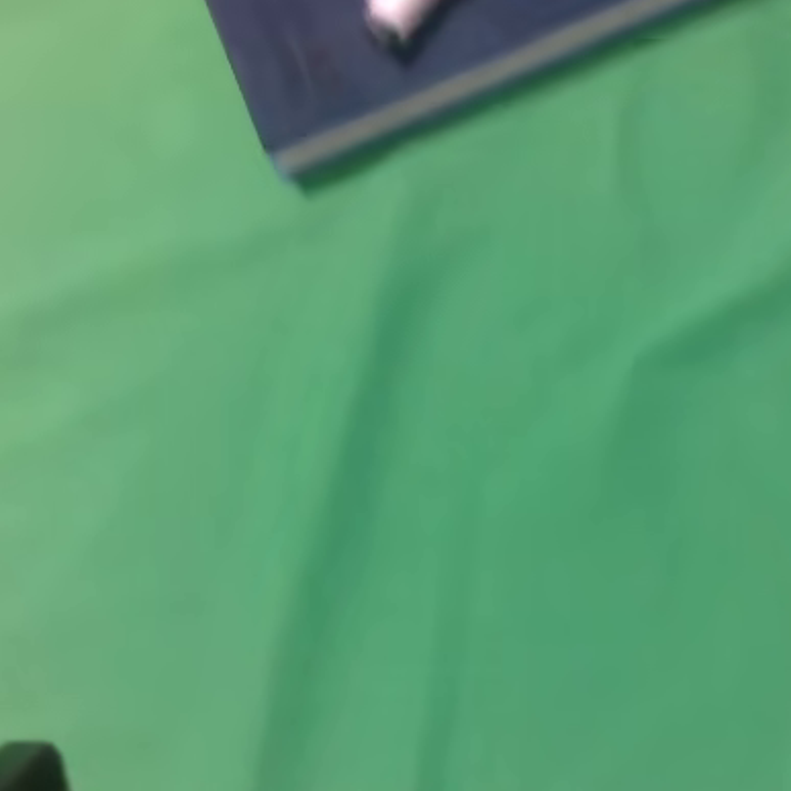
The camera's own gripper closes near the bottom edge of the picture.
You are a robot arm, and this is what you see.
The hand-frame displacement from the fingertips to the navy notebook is 2.4 inches left, 1.2 inches up and 13.5 inches forward.
